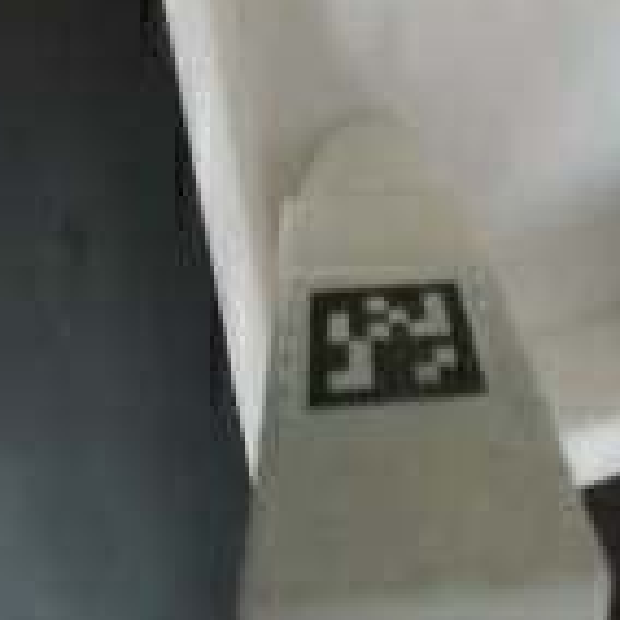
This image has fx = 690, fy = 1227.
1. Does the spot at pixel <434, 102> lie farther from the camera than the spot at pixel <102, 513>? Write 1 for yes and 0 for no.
0
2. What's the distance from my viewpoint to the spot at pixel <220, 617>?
Approximately 168 mm.
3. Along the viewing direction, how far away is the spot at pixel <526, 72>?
Approximately 138 mm.
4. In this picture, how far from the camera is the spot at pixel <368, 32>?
Approximately 137 mm.
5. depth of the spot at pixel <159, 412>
Approximately 156 mm.
